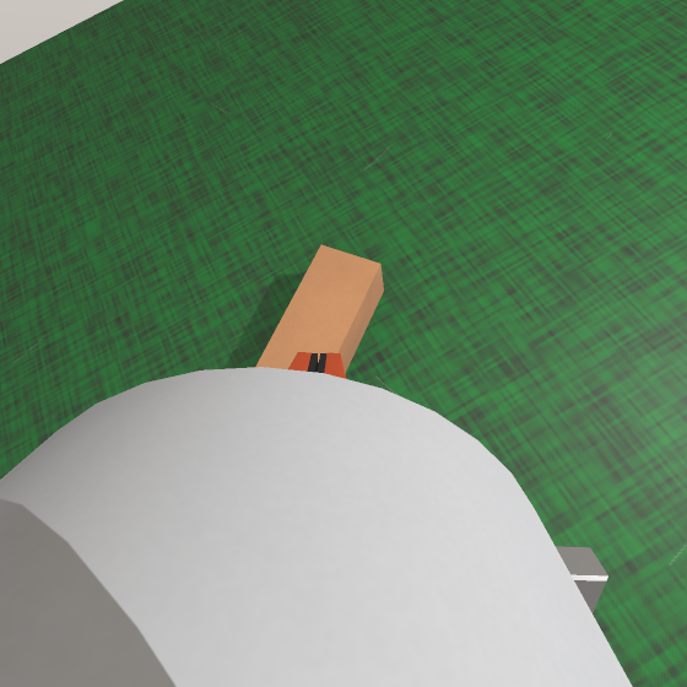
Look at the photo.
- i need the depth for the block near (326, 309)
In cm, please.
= 20.1
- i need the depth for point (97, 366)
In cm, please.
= 24.7
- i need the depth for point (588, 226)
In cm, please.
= 22.8
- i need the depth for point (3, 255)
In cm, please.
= 29.4
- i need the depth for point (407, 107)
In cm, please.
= 28.2
